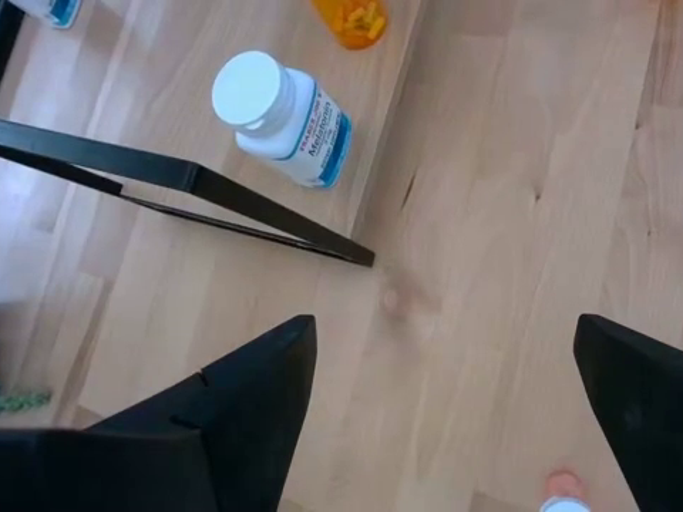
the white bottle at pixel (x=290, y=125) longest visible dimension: 9 cm
